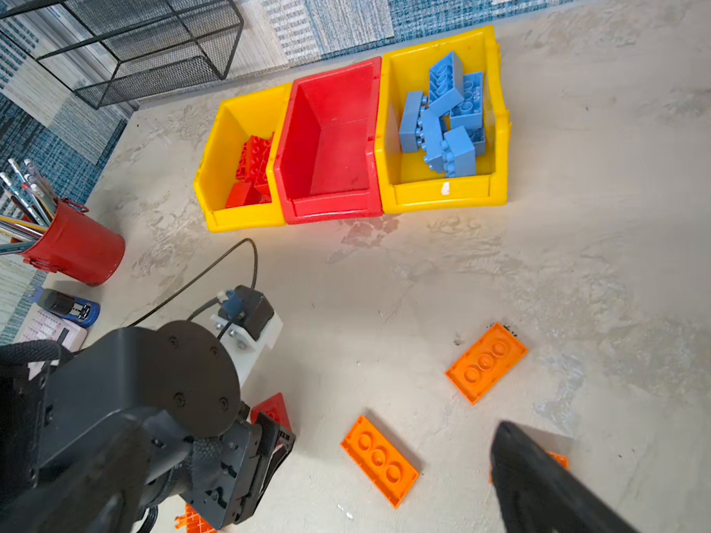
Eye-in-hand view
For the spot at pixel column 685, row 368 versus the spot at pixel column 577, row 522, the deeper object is the spot at pixel column 685, row 368.
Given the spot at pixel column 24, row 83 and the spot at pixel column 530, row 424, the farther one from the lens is the spot at pixel column 24, row 83.
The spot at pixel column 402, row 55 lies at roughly 40.9 cm from the camera.
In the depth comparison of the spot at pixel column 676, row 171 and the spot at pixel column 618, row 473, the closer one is the spot at pixel column 618, row 473.
